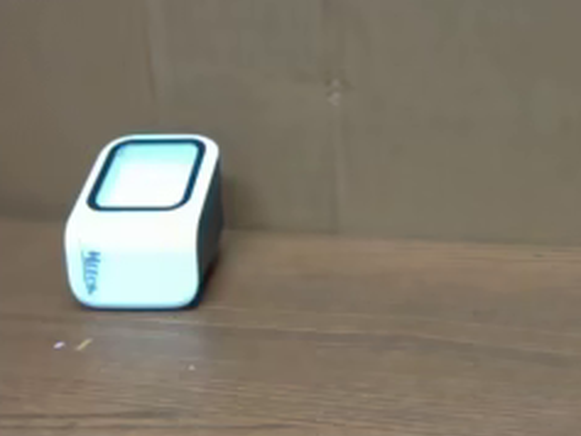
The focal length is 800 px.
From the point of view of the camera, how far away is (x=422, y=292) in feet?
1.786

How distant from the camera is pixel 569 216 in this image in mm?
583

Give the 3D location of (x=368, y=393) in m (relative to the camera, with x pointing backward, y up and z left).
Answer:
(-0.438, -0.098, -0.045)

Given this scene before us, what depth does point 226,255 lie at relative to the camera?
0.628 metres

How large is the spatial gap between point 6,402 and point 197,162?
210 mm

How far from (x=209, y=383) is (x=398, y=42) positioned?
0.282m

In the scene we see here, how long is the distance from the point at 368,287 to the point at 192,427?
183 millimetres

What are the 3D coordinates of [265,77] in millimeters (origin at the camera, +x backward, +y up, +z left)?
(-624, 107, 16)

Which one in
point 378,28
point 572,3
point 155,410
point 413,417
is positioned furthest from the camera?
point 378,28

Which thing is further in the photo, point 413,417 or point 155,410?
point 155,410

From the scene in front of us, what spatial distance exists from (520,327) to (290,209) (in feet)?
0.773

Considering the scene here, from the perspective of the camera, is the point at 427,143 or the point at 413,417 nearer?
the point at 413,417

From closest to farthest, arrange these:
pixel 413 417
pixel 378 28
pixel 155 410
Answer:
1. pixel 413 417
2. pixel 155 410
3. pixel 378 28

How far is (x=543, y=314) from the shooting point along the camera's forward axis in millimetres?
501

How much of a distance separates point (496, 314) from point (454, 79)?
0.179 meters

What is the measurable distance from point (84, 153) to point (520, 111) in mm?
366

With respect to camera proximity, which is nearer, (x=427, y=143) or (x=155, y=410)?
(x=155, y=410)

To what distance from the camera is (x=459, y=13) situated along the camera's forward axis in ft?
1.835

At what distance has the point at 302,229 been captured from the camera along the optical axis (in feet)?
2.173

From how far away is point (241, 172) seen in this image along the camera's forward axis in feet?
2.171

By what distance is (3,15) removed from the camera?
2.232 feet

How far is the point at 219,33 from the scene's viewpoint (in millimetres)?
625

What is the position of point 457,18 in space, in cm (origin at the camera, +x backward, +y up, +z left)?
(-56.1, 14.1, -11.9)
